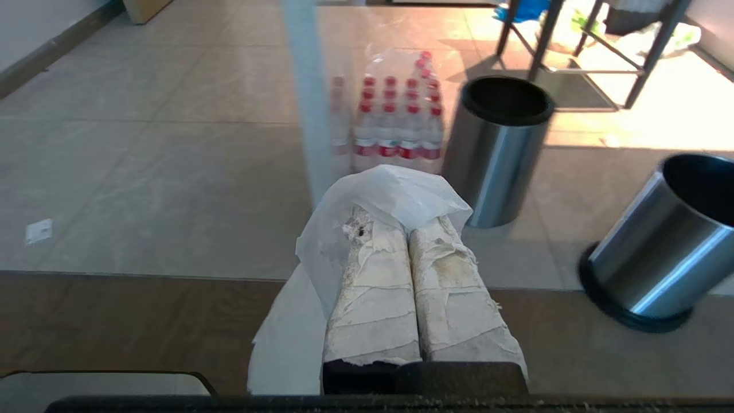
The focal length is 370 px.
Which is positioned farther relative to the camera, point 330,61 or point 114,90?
point 114,90

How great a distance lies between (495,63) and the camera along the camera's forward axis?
164.4 centimetres

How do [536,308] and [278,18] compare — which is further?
[278,18]

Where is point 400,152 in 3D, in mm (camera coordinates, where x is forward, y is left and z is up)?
(1069, -94, 162)

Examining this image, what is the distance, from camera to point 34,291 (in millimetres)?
854

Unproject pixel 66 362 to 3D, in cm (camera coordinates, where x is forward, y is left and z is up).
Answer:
(74.7, 60.8, -30.9)

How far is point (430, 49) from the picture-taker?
174.1 cm

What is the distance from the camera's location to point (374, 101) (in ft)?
3.351

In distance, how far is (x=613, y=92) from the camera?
1487 millimetres

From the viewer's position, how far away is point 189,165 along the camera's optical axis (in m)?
1.159

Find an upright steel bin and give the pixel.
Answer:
[496, 149]

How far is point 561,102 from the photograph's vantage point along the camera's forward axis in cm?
142.4

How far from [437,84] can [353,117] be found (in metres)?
0.269

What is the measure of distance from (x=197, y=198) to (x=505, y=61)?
141.2 centimetres

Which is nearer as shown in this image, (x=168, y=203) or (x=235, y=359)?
(x=235, y=359)

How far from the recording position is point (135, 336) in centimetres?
78.4

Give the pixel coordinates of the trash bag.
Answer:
(396, 194)

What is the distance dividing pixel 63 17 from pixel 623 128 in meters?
2.409

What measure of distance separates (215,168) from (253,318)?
0.542 meters
